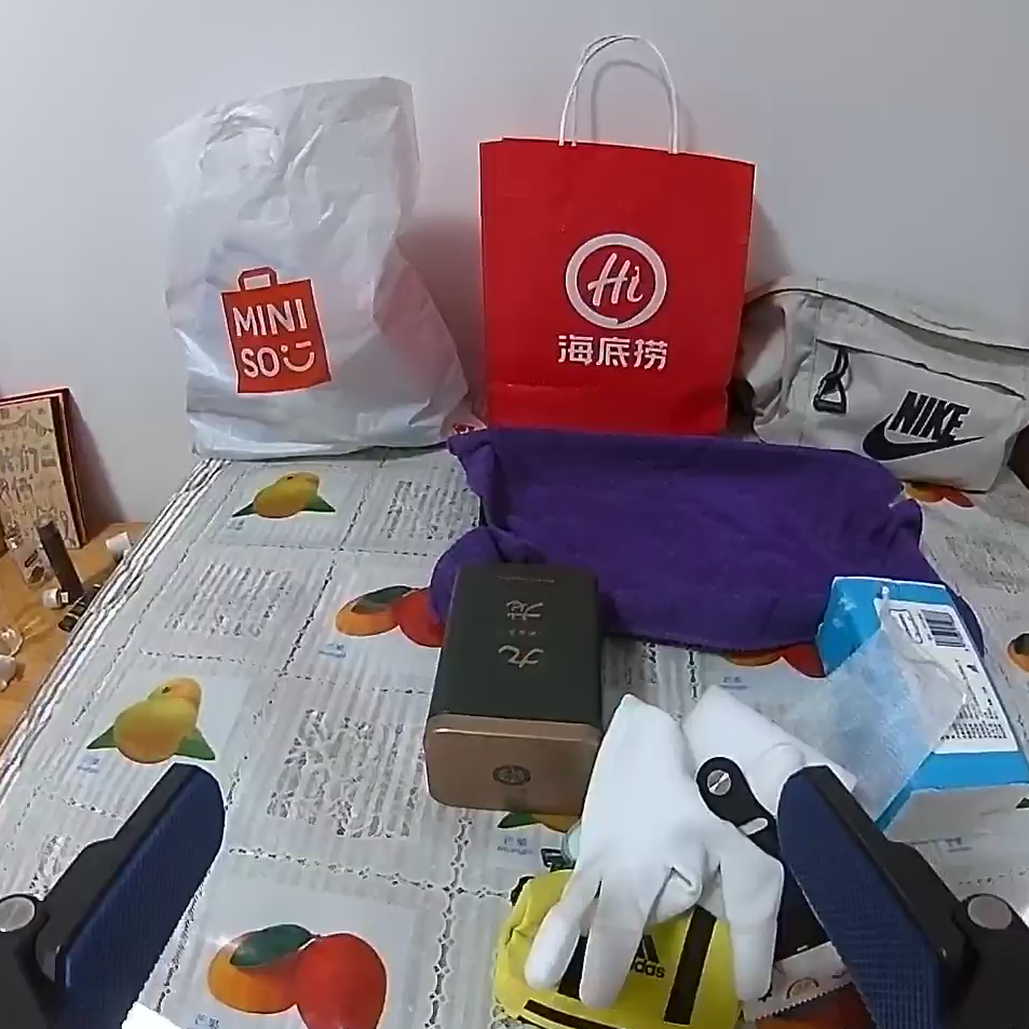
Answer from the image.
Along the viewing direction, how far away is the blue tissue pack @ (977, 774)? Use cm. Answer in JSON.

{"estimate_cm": 25.8}

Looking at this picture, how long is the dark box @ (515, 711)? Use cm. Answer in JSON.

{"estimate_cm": 13.2}

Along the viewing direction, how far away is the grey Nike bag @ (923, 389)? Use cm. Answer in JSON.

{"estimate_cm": 52.3}

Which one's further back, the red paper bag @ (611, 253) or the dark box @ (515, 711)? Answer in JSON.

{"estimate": "red paper bag"}

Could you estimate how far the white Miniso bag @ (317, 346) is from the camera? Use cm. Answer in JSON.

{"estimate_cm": 48.3}

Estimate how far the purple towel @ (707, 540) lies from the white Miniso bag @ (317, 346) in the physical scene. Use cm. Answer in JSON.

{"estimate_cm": 33.7}

